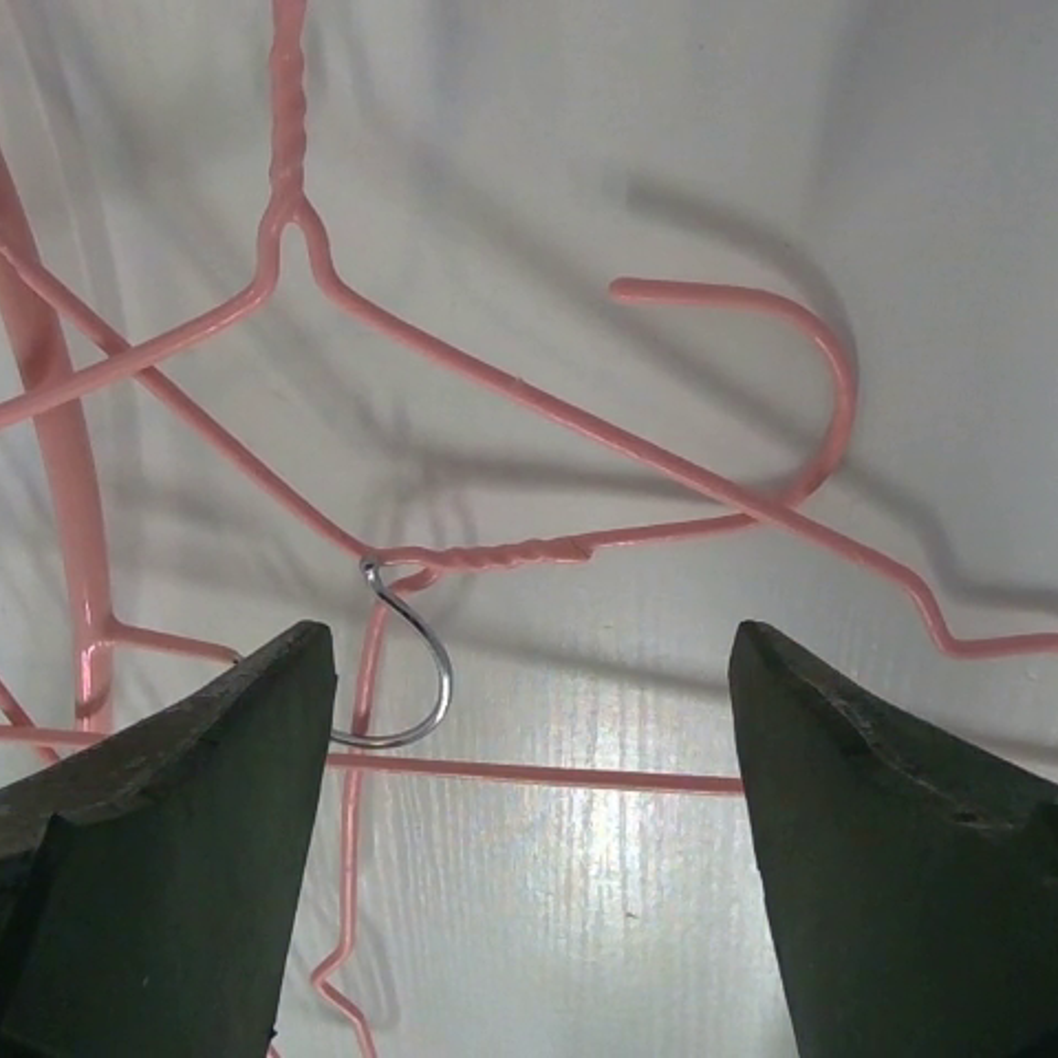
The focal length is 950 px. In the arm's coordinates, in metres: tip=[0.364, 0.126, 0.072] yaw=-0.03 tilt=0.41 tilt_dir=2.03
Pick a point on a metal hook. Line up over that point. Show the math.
Metal hook: at (406, 737)
Where the gripper would land: (589, 464)
Gap right in the image ≈ -0.046 m
Gap up in the image ≈ -0.083 m
Image right, in the arm's axes = (cos(yaw), sin(yaw)) = (cos(-0.03), sin(-0.03)) = (1.000, -0.030)
Image up, in the arm's axes = (-sin(yaw), cos(yaw)) = (0.030, 1.000)
Move = gap right · image right + gap up · image up = -0.046 · (1.000, -0.030) + (-0.083) · (0.030, 1.000) = (-0.048, -0.082) m
Target = tip + move = (0.364, 0.126) + (-0.048, -0.082) = (0.316, 0.044) m
Distance to move = √((-0.048)² + (-0.082)²) = 0.095 m
Lined up before the move (within 0.02 m)? 0.095 ≥ 0.02, so no
